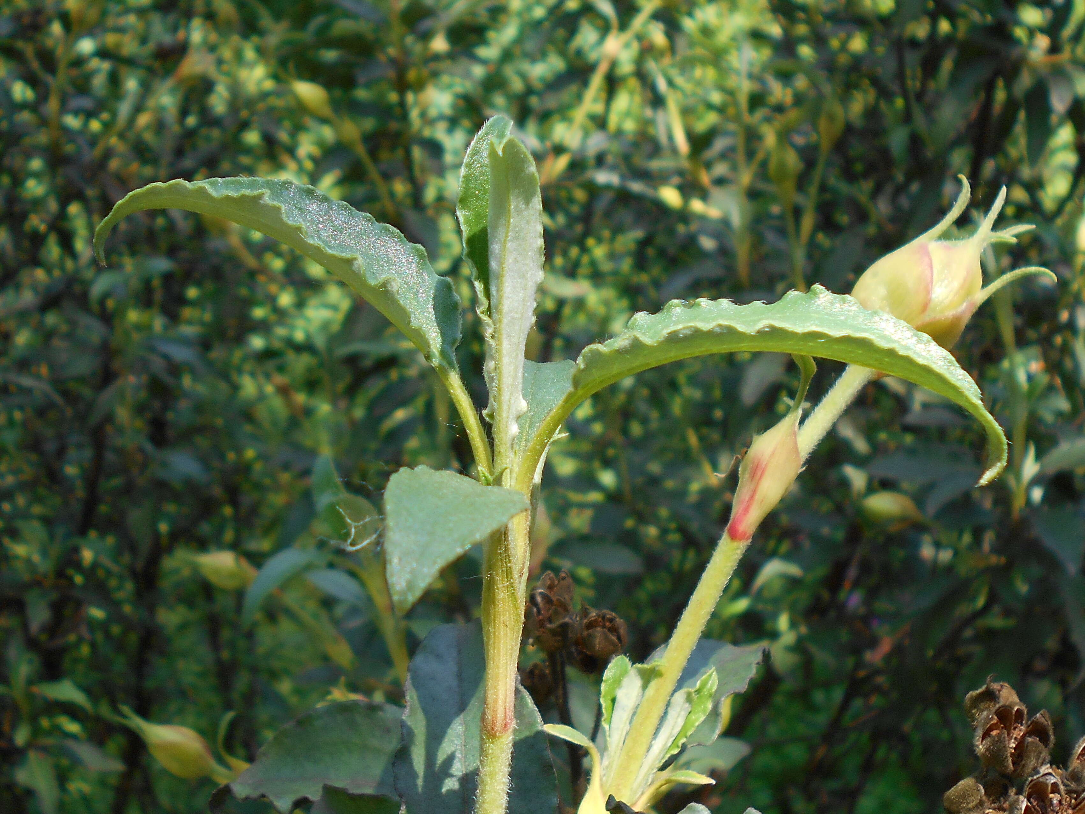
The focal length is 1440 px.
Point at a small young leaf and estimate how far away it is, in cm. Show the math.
Pixel: (778, 334)
Endpoints: (586, 347), (967, 373)
Span in pixels = √((967 - 586)² + (373 - 347)²) = 382 px
Physical span ≈ 3.7 cm
Distance from the camera = focal length × physical span / span in pixels = 1440 × 3.7 / 382 = 13.9 cm
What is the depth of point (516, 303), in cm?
15.5
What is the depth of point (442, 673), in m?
0.185
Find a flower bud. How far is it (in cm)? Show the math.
Pixel: (939, 276)
Endpoints: (869, 308), (1030, 226)
Span in pixels = √((1030 - 869)² + (308 - 226)²) = 181 px
Physical span ≈ 2.0 cm
Distance from the camera = focal length × physical span / span in pixels = 1440 × 2.0 / 181 = 15.9 cm
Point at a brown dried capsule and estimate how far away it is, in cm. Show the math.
Pixel: (550, 612)
Endpoints: (546, 651), (553, 575)
Span in pixels = √((553 - 546)² + (651 - 575)²) = 76 px
Physical span ≈ 1.1 cm
Distance from the camera = focal length × physical span / span in pixels = 1440 × 1.1 / 76 = 20.8 cm
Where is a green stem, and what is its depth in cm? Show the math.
Pixel: (675, 663)
Endpoints: (614, 795), (734, 539)
Span in pixels = √((734 - 614)² + (795 - 539)²) = 283 px
Physical span ≈ 3.1 cm
Distance from the camera = focal length × physical span / span in pixels = 1440 × 3.1 / 283 = 15.8 cm
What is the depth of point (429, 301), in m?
0.162
